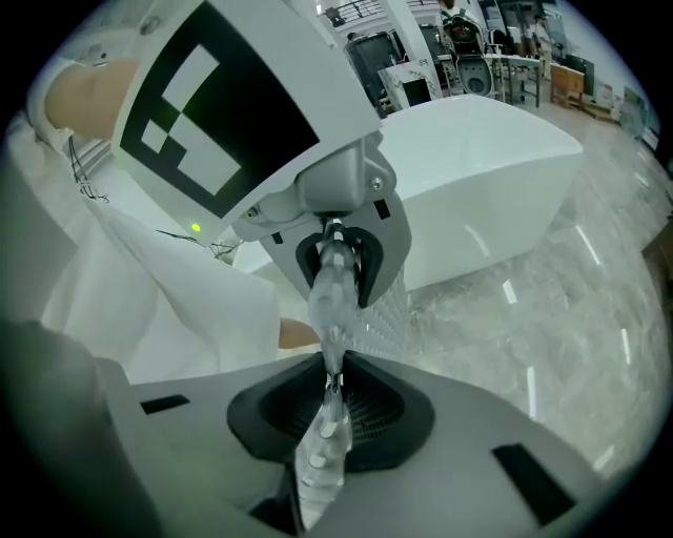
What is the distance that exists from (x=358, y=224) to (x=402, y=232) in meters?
0.035

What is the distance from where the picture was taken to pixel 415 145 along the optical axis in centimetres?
68.0

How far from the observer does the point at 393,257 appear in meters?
0.125

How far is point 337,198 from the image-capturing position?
0.294 ft

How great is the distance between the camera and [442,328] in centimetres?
64.6

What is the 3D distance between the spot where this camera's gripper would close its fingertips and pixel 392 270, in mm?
82

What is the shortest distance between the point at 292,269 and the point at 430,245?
1.831 ft

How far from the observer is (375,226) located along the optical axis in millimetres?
111

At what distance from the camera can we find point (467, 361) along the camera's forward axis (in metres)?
0.523

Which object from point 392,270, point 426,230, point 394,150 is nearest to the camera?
point 392,270

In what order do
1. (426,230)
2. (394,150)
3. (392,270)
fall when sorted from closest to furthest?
(392,270), (426,230), (394,150)

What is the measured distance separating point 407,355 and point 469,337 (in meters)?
0.301

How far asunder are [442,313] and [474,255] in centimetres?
30.9

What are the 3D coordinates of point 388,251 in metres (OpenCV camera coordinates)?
(0.041, -0.018, 0.121)

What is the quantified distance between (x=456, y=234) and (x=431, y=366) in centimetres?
57.3

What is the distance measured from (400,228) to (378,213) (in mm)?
21

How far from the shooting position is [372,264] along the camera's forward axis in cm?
12.9

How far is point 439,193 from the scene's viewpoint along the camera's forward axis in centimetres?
31.6

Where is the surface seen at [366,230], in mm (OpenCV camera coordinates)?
(22, -32, 112)

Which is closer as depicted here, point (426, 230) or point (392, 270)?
point (392, 270)

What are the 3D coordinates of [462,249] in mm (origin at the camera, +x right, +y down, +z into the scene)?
(508, -101, 539)

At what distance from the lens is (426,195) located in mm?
326

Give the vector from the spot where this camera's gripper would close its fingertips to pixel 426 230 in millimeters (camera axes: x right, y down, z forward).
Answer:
(289, -191, 343)

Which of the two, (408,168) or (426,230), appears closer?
(426,230)
